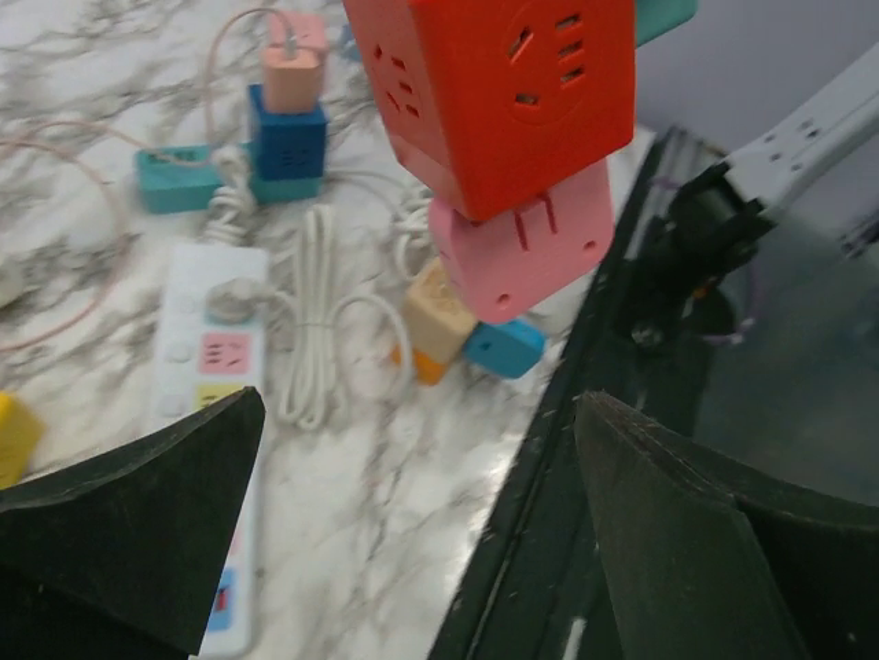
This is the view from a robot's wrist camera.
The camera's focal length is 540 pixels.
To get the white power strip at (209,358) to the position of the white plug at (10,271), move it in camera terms 14 centimetres to the left, 6 centimetres up and 1 centimetre back.
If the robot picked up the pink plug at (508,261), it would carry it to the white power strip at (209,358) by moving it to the left in the frame.
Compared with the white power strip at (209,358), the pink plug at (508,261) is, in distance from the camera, closer.
